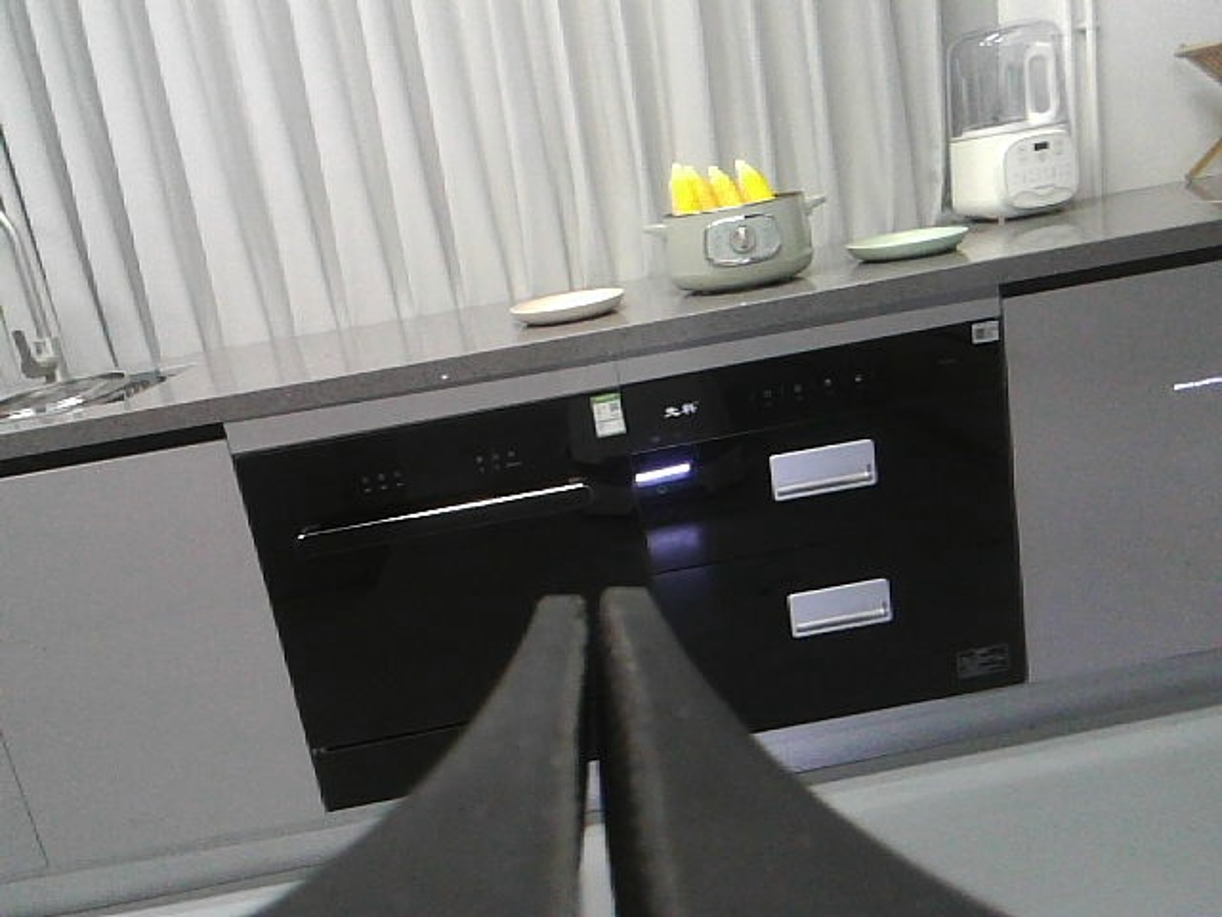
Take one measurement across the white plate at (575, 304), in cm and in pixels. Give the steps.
Real size ≈ 17.1 cm
Edge pixels: (517, 315), (620, 297)
Size in the image = √((620 - 517)² + (315 - 297)²) = 105 px
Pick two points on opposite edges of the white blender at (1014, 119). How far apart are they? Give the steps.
Real size ≈ 22.7 cm
Edge pixels: (950, 122), (1068, 118)
Size in the image = √((1068 - 950)² + (122 - 118)²) = 118 px
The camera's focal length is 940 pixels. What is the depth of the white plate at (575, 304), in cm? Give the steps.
Distance = focal length × real size / size in the image = 940 × 17.1 / 105 = 153.1 cm
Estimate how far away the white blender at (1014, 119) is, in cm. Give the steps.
Distance = focal length × real size / size in the image = 940 × 22.7 / 118 = 180.8 cm
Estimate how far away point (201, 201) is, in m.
1.94
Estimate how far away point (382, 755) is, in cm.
154.8
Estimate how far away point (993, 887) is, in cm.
131.7
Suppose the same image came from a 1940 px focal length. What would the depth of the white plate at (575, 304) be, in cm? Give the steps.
Distance = focal length × real size / size in the image = 1940 × 17.1 / 105 = 315.9 cm
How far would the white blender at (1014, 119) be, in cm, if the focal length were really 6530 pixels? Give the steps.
Distance = focal length × real size / size in the image = 6530 × 22.7 / 118 = 1256.2 cm
